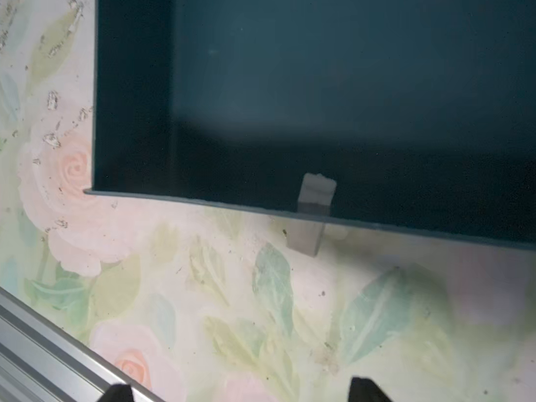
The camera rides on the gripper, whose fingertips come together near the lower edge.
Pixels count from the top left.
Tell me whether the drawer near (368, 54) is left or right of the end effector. right
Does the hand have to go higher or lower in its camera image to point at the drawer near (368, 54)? up
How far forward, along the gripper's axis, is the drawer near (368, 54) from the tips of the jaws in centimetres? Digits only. 10.1
